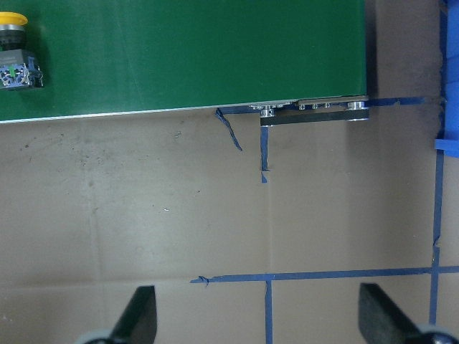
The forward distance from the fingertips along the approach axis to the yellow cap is 22.2 cm.
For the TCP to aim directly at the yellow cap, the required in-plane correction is 25.0 cm left and 20.2 cm up.
